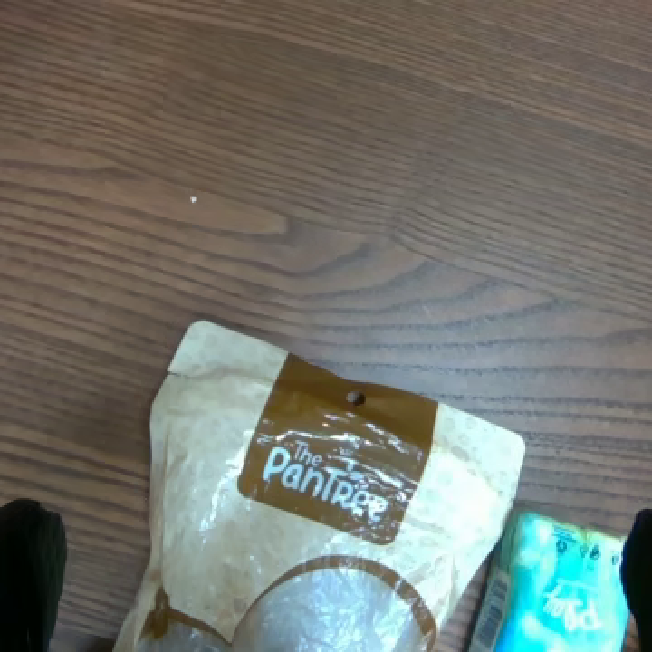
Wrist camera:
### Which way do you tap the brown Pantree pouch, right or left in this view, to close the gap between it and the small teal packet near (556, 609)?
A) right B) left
A

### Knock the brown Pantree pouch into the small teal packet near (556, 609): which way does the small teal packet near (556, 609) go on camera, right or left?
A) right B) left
A

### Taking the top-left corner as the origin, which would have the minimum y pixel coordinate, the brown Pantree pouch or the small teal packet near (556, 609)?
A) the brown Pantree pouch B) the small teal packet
A

